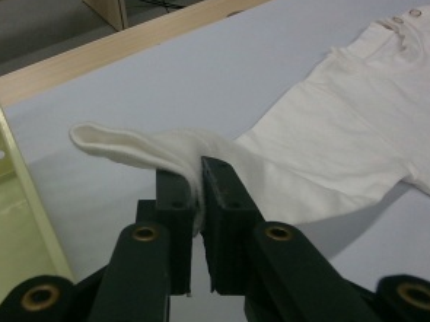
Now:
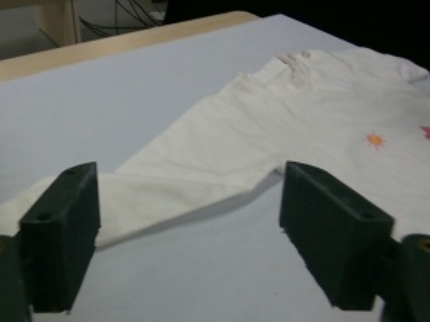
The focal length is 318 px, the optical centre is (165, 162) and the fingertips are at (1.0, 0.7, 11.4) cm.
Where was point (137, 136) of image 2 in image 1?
[220, 137]
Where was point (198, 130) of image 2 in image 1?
[292, 126]
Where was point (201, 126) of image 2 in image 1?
[294, 121]
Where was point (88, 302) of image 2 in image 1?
out of view
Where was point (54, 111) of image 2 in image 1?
[124, 114]
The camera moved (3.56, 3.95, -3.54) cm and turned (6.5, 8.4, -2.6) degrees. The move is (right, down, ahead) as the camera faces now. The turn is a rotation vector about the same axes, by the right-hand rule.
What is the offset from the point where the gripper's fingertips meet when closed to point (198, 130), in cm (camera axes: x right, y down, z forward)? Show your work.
Same point in image 1: (292, 126)
Lens distortion: small
With the camera's turn undone = (292, 126) rotated by (-6.5, -8.4, 2.6) degrees = (241, 168)
Shift in x = 241 - 198 = 43 px
Pixels from centre = 241 - 165 = 76 px
Depth = (focal length * move right - pixels from centre * move ahead) / shift = (318 * 3.56 - 76 * (-3.54)) / 43 = (1132.08 - (-269.04)) / 43 = 1401.12 / 43 = 32.6 cm
Right of the camera = (x - centre x) * depth / focal length = (198 - 165) * 32.6 / 318 = 3.4 cm
Down from the camera = (y - centre y) * depth / focal length = (130 - 162) * 32.6 / 318 = -3.3 cm
From the fingertips = (right, down, depth) - fingertips = (3.4, -3.3, 32.6) - (1.0, 0.7, 11.4) = (2.4, -4.0, 21.2) cm
Is that point where the fingertips would close? no
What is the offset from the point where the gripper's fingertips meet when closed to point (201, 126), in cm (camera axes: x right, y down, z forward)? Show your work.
Same point in image 1: (294, 121)
Lens distortion: small
With the camera's turn undone = (294, 121) rotated by (-6.5, -8.4, 2.6) degrees = (243, 163)
Shift in x = 243 - 201 = 42 px
Pixels from centre = 243 - 165 = 78 px
Depth = (focal length * move right - pixels from centre * move ahead) / shift = (318 * 3.56 - 78 * (-3.54)) / 42 = (1132.08 - (-276.12)) / 42 = 1408.2 / 42 = 33.5 cm
Right of the camera = (x - centre x) * depth / focal length = (201 - 165) * 33.5 / 318 = 3.8 cm
Down from the camera = (y - centre y) * depth / focal length = (126 - 162) * 33.5 / 318 = -3.8 cm
From the fingertips = (right, down, depth) - fingertips = (3.8, -3.8, 33.5) - (1.0, 0.7, 11.4) = (2.8, -4.5, 22.1) cm
Is that point where the fingertips would close? no
